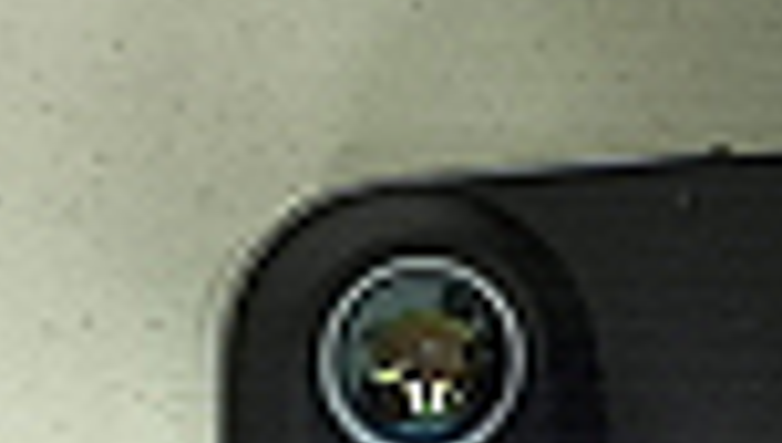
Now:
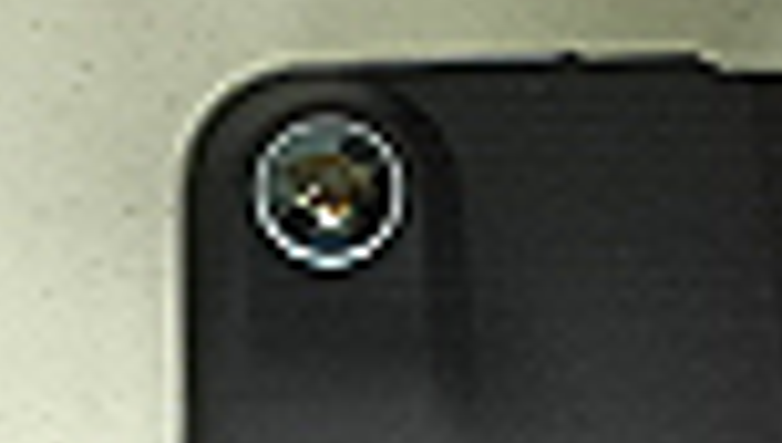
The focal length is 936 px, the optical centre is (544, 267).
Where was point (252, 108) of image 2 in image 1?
[314, 240]
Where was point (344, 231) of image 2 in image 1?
[445, 418]
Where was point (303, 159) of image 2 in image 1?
[386, 323]
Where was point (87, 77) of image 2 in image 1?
[106, 171]
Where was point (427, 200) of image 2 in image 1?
[552, 358]
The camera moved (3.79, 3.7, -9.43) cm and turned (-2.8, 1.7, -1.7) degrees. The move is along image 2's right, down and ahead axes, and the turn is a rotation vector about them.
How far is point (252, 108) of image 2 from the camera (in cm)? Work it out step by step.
Match in image 1: (314, 240)
Lens distortion: small
Corrected for the turn = (314, 240) rotated by (2.8, -1.7, 1.7) degrees = (285, 186)
Shift in y = 186 − 108 = 78 px
Pixels from centre = 186 − 267 = -81 px
Depth = (focal length × move down − pixels from centre × move ahead) ÷ shift = (936 × 3.7 − (-81) × (-9.43)) ÷ 78 = (3463.2 − 763.83) ÷ 78 = 2699.37 ÷ 78 = 34.6 cm
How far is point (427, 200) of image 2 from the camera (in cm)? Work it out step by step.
Match in image 1: (552, 358)
Lens distortion: small
Corrected for the turn = (552, 358) rotated by (2.8, -1.7, 1.7) degrees = (522, 312)
Shift in y = 312 − 200 = 112 px
Pixels from centre = 312 − 267 = 45 px
Depth = (focal length × move down − pixels from centre × move ahead) ÷ shift = (936 × 3.7 − 45 × (-9.43)) ÷ 112 = (3463.2 − (-424.35)) ÷ 112 = 3887.55 ÷ 112 = 34.7 cm
